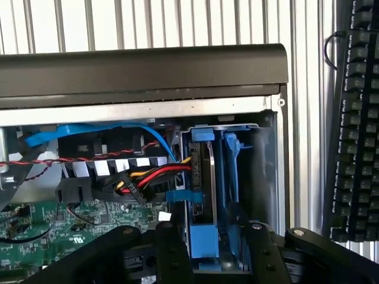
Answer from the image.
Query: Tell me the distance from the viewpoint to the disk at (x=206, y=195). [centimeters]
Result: Somewhere near 18.4 cm.
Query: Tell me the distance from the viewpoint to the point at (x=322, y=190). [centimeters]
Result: Somewhere near 35.6 cm.
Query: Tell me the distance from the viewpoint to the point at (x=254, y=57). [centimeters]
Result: Somewhere near 15.9 cm.
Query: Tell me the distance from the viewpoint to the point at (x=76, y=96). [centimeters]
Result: Somewhere near 15.5 cm.
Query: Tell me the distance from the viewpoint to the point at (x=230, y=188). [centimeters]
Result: Somewhere near 21.9 cm.
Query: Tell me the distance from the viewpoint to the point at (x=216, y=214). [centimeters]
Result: Somewhere near 18.6 cm.
